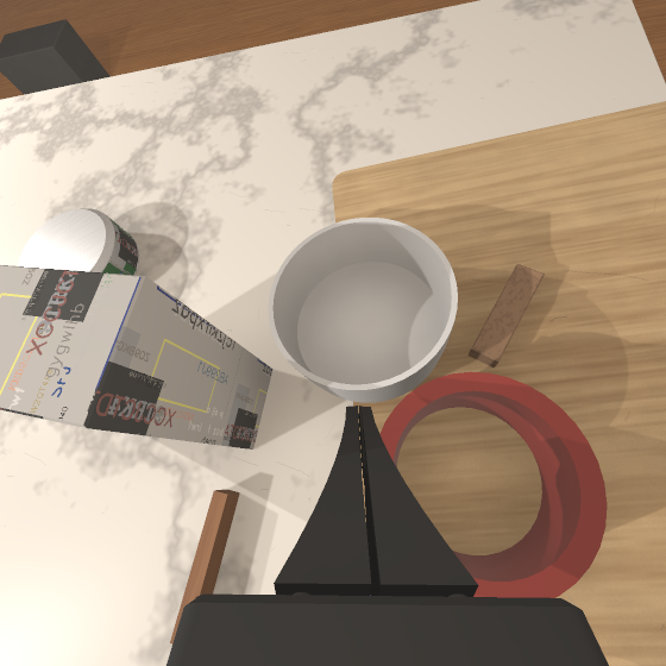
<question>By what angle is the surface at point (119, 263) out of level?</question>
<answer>90°.</answer>
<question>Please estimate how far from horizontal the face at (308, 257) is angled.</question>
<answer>89°.</answer>
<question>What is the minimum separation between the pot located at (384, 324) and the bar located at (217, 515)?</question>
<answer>8 centimeters.</answer>
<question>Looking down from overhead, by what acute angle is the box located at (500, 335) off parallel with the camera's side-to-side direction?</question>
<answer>57°.</answer>
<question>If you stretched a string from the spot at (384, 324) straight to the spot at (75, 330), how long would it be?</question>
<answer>17 centimeters.</answer>
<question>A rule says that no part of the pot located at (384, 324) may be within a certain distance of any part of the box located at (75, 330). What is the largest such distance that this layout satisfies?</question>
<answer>2 centimeters.</answer>
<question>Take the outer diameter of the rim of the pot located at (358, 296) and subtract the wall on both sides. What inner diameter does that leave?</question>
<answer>10 centimeters.</answer>
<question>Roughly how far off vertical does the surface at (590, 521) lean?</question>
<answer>90°.</answer>
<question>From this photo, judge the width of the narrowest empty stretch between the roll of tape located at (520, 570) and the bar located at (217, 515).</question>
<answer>9 centimeters.</answer>
